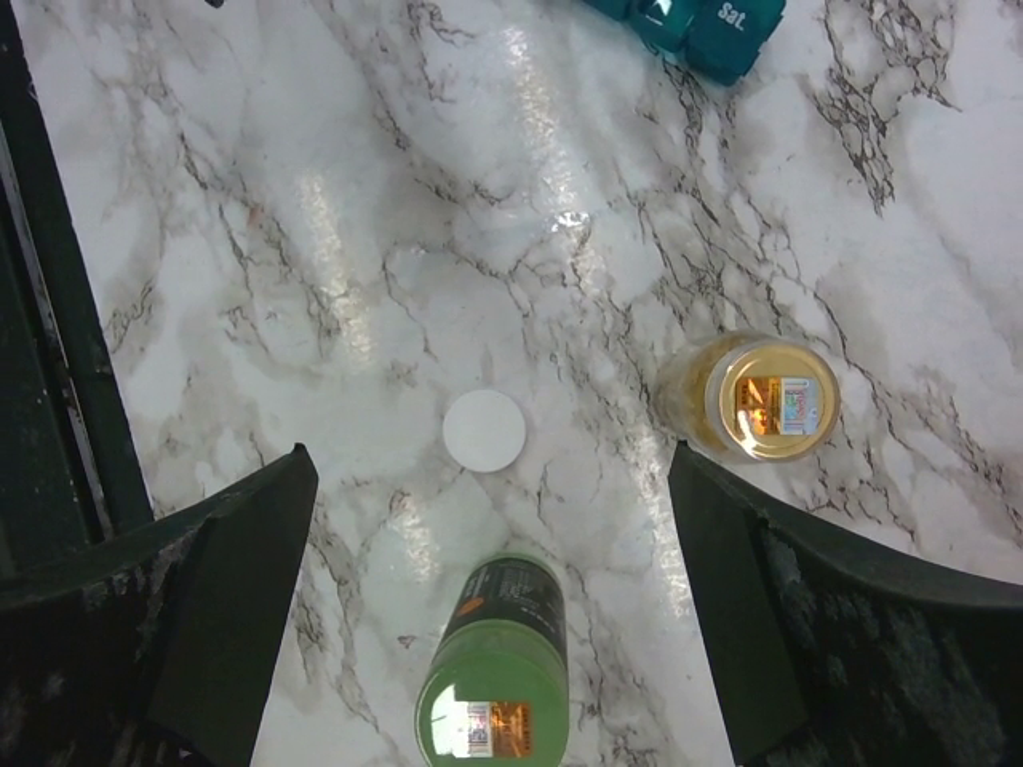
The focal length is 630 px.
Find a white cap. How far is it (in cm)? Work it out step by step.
Position in the image: (485, 424)
Endpoints: (443, 431), (525, 431)
Size in pixels = 525 - 443 = 82 px
Real size ~ 3.8 cm
Depth = focal length * real size / size in pixels = 630 * 3.8 / 82 = 29.2 cm
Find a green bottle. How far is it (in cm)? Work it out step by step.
Position in the image: (491, 707)
Endpoints: (433, 660), (566, 660)
Size in pixels = 566 - 433 = 133 px
Real size ~ 4.5 cm
Depth = focal length * real size / size in pixels = 630 * 4.5 / 133 = 21.3 cm
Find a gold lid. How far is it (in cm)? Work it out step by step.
Position in the image: (779, 398)
Endpoints: (718, 401), (839, 401)
Size in pixels = 839 - 718 = 121 px
Real size ~ 3.8 cm
Depth = focal length * real size / size in pixels = 630 * 3.8 / 121 = 19.8 cm
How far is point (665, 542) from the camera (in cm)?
29.6
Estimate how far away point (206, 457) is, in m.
0.309
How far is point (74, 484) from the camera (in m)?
0.316
